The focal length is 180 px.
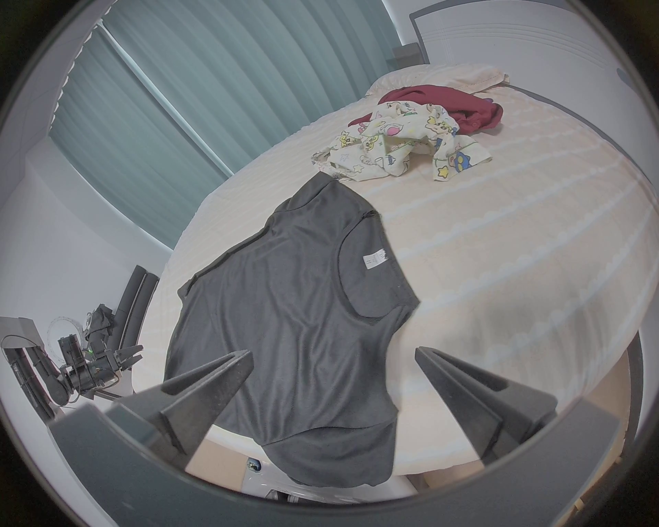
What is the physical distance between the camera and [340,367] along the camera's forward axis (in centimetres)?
18.1

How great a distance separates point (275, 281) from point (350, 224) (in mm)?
164

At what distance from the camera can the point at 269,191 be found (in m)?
0.566

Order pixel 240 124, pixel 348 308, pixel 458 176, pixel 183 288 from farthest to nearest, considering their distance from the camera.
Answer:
pixel 240 124 → pixel 183 288 → pixel 458 176 → pixel 348 308

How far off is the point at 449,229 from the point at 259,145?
1.647 m

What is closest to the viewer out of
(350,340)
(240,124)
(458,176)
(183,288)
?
(350,340)

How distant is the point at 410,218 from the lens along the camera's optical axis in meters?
0.253

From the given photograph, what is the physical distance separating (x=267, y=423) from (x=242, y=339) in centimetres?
14.2

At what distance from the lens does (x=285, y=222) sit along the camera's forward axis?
382mm

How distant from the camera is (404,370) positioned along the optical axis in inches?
6.28

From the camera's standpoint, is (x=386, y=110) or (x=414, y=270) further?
(x=386, y=110)

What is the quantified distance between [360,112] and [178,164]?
170.5 centimetres

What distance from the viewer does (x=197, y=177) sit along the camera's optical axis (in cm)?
139.1

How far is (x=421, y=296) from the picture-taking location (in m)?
0.191

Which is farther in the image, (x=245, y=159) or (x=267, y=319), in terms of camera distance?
(x=245, y=159)

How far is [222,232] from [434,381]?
71.4cm

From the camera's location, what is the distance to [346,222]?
302 mm

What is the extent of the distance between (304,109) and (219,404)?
1.663 metres

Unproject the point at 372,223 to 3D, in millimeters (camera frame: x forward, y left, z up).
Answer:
(276, -68, 65)

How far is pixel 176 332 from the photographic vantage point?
1.287ft

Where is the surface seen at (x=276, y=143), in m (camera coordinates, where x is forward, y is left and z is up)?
(1.304, 0.457, 1.034)

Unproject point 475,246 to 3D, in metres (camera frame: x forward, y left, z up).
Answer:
(0.184, -0.185, 0.023)

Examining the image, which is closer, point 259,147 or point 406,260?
point 406,260
